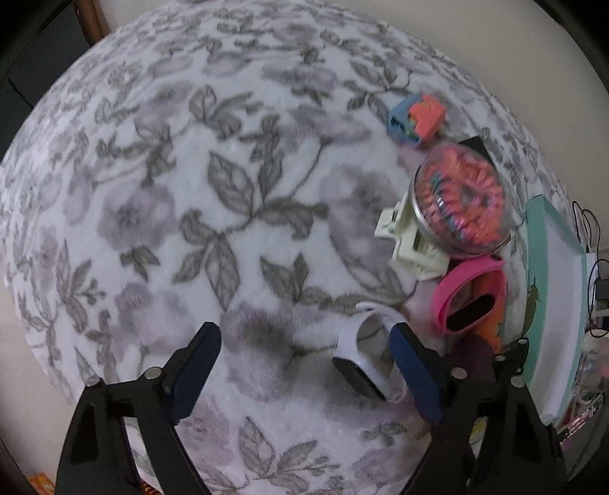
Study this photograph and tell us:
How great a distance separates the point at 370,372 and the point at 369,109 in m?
0.209

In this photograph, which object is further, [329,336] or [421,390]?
[329,336]

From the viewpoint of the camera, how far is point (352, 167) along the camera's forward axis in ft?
0.528

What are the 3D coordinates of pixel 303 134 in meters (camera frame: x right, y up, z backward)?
(0.000, 0.098, -0.161)

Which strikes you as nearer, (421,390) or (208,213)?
(421,390)

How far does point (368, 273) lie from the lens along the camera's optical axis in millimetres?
150

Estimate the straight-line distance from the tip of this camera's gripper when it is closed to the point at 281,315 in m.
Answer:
0.016

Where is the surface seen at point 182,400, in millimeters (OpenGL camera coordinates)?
(-45, -51, -67)

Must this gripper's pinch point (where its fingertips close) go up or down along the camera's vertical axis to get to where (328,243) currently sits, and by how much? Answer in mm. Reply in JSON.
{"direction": "up", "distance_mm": 47}

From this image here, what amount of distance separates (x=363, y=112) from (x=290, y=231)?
0.432 ft

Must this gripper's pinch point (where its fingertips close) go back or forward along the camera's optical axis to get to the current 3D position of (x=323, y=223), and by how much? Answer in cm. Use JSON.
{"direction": "forward", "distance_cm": 2.1}

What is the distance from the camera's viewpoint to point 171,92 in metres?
0.158

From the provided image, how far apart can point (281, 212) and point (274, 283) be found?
0.046 metres

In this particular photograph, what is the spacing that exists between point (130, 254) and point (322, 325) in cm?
14.2

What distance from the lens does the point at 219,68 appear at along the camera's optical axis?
6.63 inches

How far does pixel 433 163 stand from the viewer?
0.113 m

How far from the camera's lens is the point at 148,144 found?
0.147 m

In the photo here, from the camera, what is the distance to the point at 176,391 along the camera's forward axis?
0.064 m

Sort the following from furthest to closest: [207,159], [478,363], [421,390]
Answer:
1. [207,159]
2. [478,363]
3. [421,390]

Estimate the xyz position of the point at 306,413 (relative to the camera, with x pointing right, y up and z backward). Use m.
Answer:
(0.002, -0.099, -0.131)

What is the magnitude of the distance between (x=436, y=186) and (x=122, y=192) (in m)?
0.219

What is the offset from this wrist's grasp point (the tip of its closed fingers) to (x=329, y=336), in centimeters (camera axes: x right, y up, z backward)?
(1.6, -1.2, -1.0)

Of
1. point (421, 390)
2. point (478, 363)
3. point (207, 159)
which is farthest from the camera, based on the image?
point (207, 159)

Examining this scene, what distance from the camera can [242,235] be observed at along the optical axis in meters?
0.145

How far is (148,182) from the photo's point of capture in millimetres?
142

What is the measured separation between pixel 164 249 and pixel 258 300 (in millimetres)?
73
